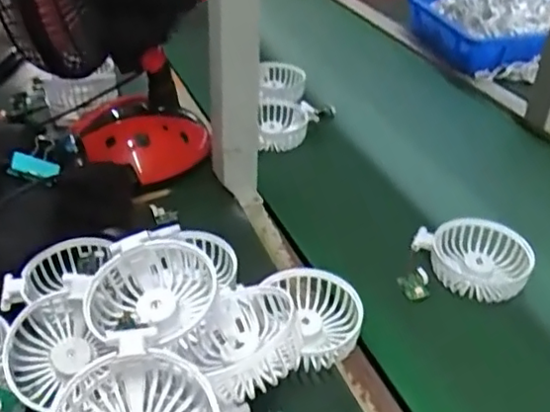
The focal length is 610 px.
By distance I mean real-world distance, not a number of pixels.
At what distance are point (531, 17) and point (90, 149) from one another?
0.719 meters

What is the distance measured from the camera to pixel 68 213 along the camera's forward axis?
1.890ft

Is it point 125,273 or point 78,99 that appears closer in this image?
point 125,273

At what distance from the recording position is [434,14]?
3.301 feet

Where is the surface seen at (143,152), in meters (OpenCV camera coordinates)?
(-0.144, -0.059, 0.665)

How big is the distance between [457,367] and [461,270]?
0.097 meters

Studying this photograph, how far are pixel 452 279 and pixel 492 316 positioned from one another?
0.048m

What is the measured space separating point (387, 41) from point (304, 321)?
0.758 meters

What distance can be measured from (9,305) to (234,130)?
0.887 ft

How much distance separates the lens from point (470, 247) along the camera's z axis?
588 mm

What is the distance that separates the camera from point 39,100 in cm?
82.6

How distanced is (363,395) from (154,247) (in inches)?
7.54

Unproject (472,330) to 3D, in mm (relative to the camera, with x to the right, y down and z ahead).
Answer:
(181, 114, 565)

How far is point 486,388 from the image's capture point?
1.916ft

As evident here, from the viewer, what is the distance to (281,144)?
28.98 inches

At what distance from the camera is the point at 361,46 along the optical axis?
44.37 inches

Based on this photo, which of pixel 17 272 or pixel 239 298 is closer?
pixel 239 298

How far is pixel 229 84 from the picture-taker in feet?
1.961

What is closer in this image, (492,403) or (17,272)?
(17,272)

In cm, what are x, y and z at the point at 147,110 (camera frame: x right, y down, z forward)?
(-14.7, -11.1, 69.8)

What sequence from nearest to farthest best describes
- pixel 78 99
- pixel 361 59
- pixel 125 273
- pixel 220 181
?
pixel 125 273
pixel 220 181
pixel 78 99
pixel 361 59

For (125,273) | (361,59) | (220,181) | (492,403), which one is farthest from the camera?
(361,59)

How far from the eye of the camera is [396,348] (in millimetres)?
598
